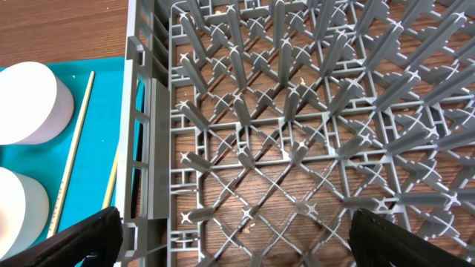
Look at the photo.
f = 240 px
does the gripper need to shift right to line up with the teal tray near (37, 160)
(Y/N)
N
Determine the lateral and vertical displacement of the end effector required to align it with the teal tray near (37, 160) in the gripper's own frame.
0.288 meters to the left; 0.109 meters down
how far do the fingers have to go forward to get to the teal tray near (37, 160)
0.224 meters
